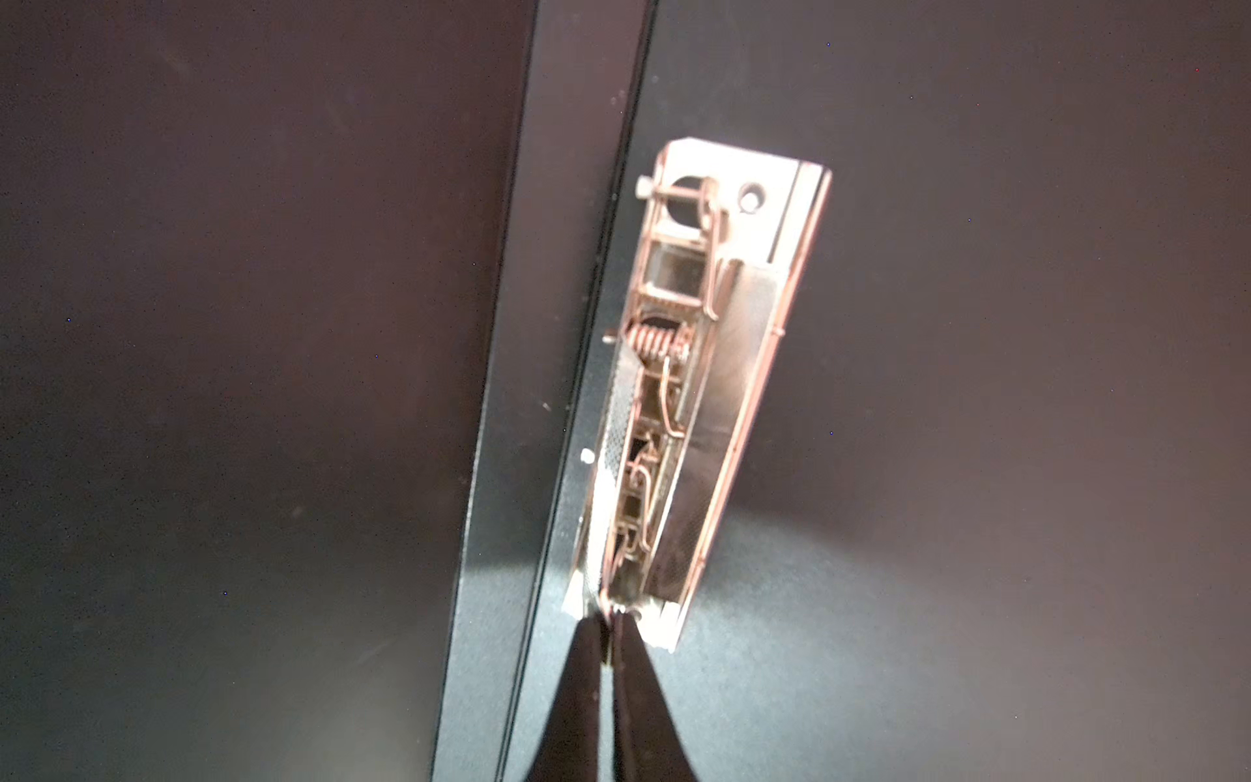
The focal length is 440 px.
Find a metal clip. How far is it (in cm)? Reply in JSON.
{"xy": [736, 202], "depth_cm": 7.5}
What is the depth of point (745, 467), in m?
0.09
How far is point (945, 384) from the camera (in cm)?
8.2
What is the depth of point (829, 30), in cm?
7.1
